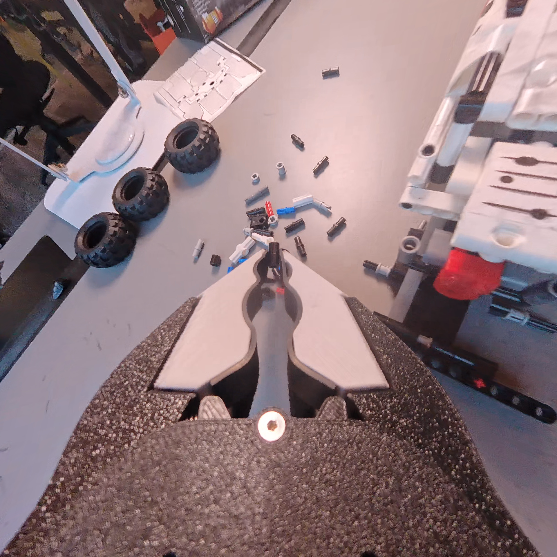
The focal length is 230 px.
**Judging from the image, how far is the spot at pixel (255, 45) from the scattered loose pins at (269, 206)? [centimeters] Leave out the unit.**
24.3

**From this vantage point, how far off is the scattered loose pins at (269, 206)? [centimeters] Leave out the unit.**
19.4

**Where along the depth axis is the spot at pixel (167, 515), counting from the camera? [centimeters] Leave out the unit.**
4.0

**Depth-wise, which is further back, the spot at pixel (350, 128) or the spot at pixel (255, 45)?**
spot at pixel (255, 45)

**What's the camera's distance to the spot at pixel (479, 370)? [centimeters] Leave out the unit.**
10.6

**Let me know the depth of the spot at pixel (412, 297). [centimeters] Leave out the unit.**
13.0

